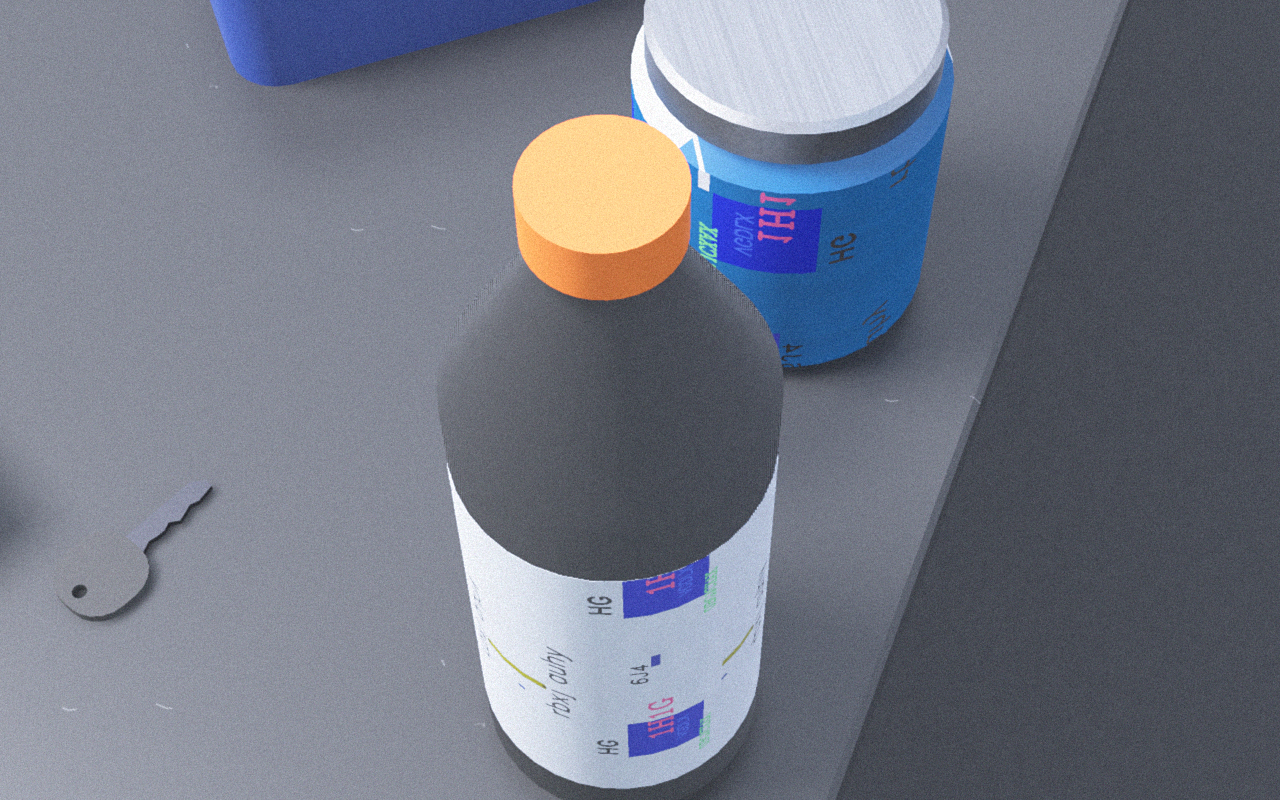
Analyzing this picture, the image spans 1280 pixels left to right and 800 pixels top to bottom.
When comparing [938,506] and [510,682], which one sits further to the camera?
[938,506]

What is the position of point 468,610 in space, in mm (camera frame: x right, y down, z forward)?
(-44, 54, 516)

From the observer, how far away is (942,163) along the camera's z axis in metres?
0.595

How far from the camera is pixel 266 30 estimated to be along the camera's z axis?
0.594 metres

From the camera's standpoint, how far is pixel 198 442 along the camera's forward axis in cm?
54.5

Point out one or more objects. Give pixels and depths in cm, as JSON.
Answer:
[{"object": "jar", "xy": [805, 151], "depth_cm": 47.8}, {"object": "bottle", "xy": [613, 474], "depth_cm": 36.5}]

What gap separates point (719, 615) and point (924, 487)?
0.438ft

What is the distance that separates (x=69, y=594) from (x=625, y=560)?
19.8 cm

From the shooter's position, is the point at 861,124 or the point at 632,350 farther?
the point at 861,124

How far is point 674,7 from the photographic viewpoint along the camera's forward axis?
1.617 ft

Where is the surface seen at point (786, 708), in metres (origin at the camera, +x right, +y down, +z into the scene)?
(0.036, 0.076, 0.500)

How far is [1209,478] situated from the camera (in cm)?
123.3

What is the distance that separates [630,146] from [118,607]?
0.235 meters

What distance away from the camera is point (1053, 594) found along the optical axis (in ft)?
3.907

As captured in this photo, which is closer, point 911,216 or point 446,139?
point 911,216

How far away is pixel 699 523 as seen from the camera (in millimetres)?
378

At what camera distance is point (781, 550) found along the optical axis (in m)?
0.525

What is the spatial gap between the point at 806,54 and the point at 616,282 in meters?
0.165
